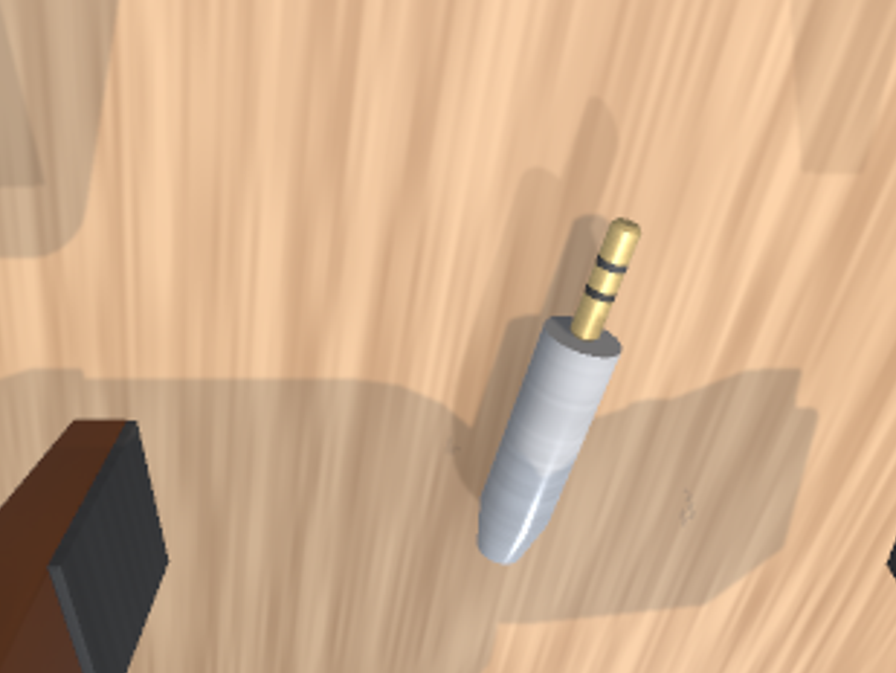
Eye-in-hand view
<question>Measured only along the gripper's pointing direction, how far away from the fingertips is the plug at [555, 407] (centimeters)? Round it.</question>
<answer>Close to 1 centimeter.</answer>
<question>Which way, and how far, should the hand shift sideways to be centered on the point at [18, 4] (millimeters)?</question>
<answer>51 millimeters left to line up with the point at [18, 4].</answer>
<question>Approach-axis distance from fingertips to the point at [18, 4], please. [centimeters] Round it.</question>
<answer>2 centimeters or so.</answer>
